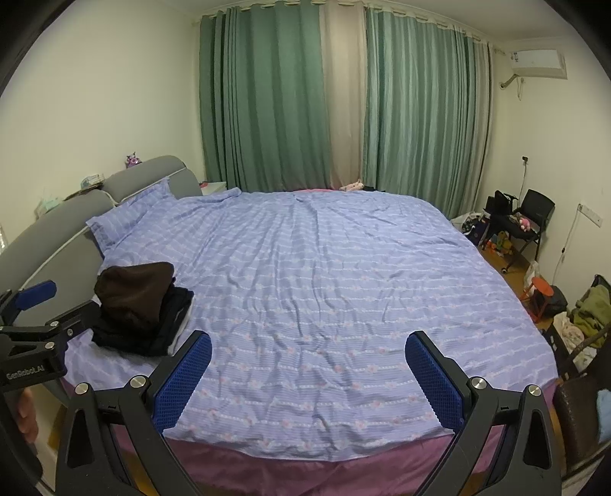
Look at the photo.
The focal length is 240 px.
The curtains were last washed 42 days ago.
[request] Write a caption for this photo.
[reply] Gripper jaws reach toward a large bed with folded dark clothes on it in a curtained bedroom.
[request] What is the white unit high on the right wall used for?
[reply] cooling or heating the room
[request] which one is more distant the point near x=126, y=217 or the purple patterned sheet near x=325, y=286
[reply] The point near x=126, y=217.
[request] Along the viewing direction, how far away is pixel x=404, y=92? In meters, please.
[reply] ~1.79 metres.
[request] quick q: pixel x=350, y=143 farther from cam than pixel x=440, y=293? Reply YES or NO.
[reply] YES.
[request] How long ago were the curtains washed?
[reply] 42 days ago
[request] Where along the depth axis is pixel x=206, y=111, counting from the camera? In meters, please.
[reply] ~2.02 metres.
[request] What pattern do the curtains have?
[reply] vertical stripes
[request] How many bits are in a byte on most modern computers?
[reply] eight
